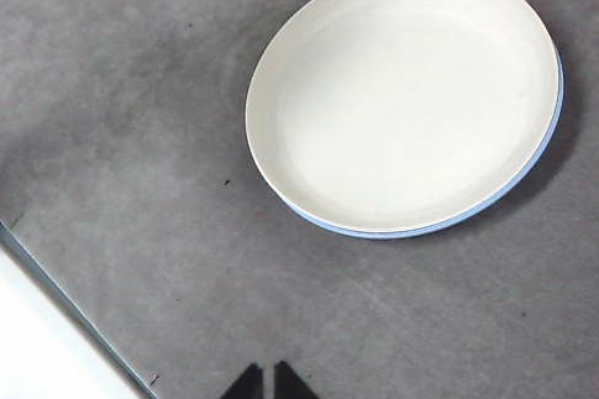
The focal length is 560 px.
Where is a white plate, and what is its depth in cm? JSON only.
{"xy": [405, 98], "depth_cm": 39.0}
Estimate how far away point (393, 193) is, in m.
0.365
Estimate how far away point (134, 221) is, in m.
0.452
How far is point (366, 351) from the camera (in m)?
0.342
